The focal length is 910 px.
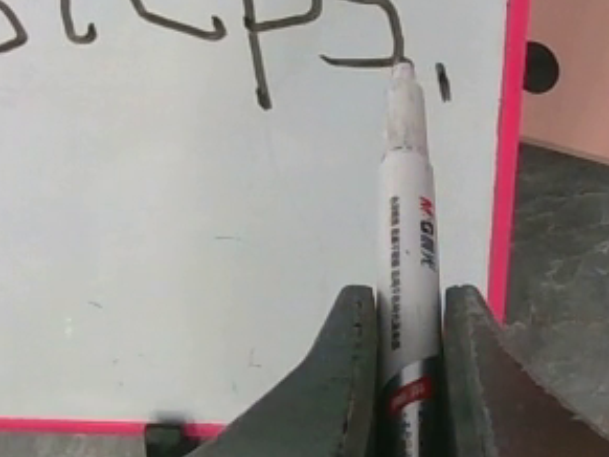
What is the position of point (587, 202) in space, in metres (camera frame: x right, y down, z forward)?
(0.118, -0.011, 0.365)

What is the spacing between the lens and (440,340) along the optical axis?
0.112 metres

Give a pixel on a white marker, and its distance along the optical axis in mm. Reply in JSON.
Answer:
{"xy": [409, 219], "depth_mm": 149}

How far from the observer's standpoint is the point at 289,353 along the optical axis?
12.46 inches

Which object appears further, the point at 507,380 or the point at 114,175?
the point at 114,175

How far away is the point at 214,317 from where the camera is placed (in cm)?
31.0

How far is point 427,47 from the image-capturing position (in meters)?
0.245

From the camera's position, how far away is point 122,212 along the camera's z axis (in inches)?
11.41

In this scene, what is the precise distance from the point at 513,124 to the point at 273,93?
70 mm

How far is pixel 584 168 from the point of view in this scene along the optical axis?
0.368 meters

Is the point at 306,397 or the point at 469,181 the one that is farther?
the point at 469,181

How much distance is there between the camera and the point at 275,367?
1.054 ft

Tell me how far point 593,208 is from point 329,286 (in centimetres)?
13.3

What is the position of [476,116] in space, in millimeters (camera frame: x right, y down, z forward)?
(50, -32, 255)

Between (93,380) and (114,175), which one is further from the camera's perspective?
(93,380)

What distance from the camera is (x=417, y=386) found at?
0.323ft

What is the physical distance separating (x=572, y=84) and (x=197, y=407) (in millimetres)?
179

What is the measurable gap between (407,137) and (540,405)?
81 millimetres
